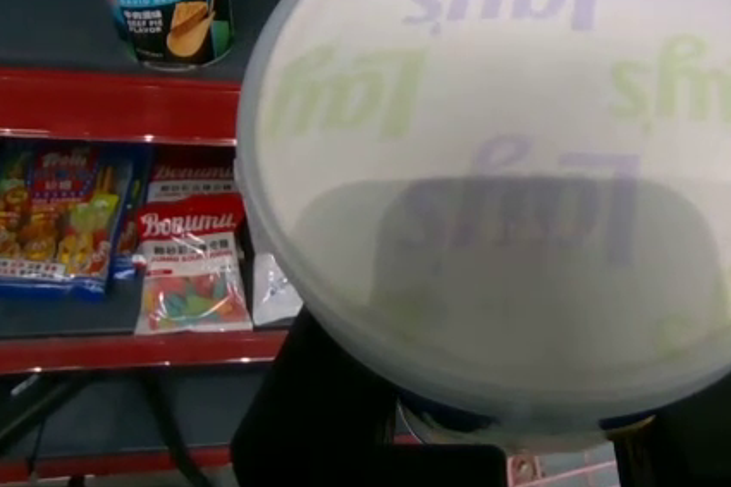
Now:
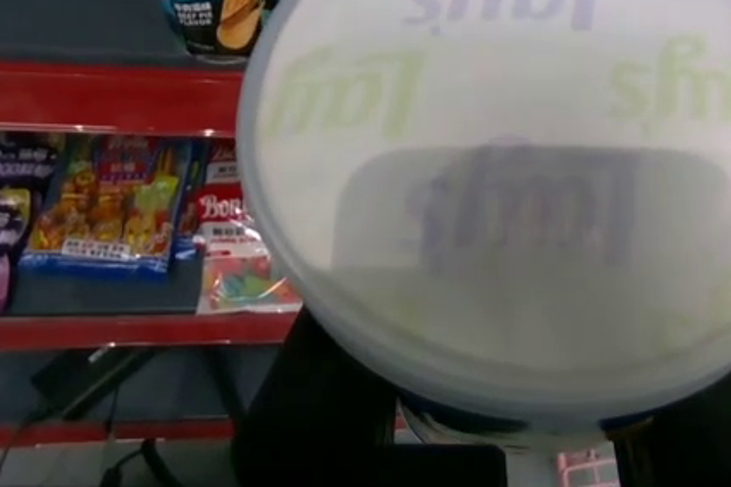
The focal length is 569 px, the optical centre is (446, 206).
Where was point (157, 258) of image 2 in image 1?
[93, 278]
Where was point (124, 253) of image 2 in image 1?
[57, 273]
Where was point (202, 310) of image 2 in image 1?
[140, 331]
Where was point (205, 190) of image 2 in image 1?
[146, 208]
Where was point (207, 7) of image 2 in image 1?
[157, 15]
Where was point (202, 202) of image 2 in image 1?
[142, 220]
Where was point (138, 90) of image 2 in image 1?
[84, 95]
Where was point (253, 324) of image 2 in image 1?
[194, 344]
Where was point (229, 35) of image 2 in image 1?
[179, 43]
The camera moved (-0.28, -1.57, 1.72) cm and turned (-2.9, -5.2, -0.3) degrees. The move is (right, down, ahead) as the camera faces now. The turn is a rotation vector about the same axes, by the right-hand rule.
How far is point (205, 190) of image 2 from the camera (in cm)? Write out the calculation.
In image 1: (146, 208)
Lens distortion: small
Corrected for the turn = (146, 208) rotated by (2.9, 5.2, 0.3) degrees = (209, 178)
Parallax in y = 178 − 190 = -12 px
Pixels from centre = 178 − 206 = -28 px
Depth = (focal length × move down − pixels from centre × move ahead) ÷ parallax = (569 × (-1.57) − (-28) × 1.72) ÷ (-12) = (-893.33 − (-48.16)) ÷ (-12) = -845.17 ÷ (-12) = 70.4 cm
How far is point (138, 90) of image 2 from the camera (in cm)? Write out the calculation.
In image 1: (84, 95)
Lens distortion: small
Corrected for the turn = (84, 95) rotated by (2.9, 5.2, 0.3) degrees = (150, 70)
Parallax in y = 70 − 90 = -20 px
Pixels from centre = 70 − 206 = -136 px
Depth = (focal length × move down − pixels from centre × move ahead) ÷ parallax = (569 × (-1.57) − (-136) × 1.72) ÷ (-20) = (-893.33 − (-233.92)) ÷ (-20) = -659.41 ÷ (-20) = 33.0 cm
